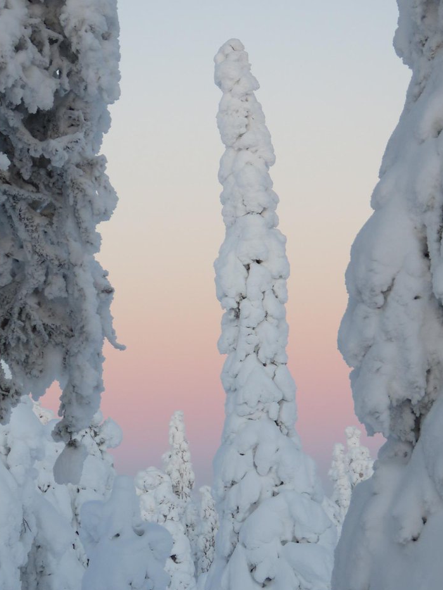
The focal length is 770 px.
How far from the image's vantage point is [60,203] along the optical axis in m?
4.37

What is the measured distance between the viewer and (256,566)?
12.6 meters

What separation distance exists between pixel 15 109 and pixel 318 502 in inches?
421

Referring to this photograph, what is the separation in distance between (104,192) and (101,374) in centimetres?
114

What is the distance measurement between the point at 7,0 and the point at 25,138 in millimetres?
704

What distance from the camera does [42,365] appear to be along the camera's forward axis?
4.70 meters

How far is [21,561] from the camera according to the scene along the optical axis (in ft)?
43.4

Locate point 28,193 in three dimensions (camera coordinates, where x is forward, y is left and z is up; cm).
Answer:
(417, 104, 55)

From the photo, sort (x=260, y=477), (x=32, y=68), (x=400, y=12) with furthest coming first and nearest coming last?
1. (x=260, y=477)
2. (x=400, y=12)
3. (x=32, y=68)

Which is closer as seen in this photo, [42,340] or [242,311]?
[42,340]

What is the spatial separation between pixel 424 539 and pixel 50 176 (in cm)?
288

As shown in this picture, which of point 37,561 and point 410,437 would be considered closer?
point 410,437

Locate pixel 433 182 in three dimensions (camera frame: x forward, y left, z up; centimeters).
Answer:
(455, -124, 66)

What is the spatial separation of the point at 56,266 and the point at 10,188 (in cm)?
52

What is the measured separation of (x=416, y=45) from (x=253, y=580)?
979cm

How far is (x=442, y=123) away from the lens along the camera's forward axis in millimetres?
4748

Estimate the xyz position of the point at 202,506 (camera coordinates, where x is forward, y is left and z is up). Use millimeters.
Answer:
(37664, 934, -10371)

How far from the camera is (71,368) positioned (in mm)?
4603

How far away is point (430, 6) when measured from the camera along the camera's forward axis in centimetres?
511

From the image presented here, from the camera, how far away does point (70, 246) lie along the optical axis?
4.31 meters

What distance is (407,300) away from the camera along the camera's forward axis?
4.58 meters

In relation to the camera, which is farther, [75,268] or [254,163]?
[254,163]

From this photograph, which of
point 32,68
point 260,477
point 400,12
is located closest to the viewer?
point 32,68
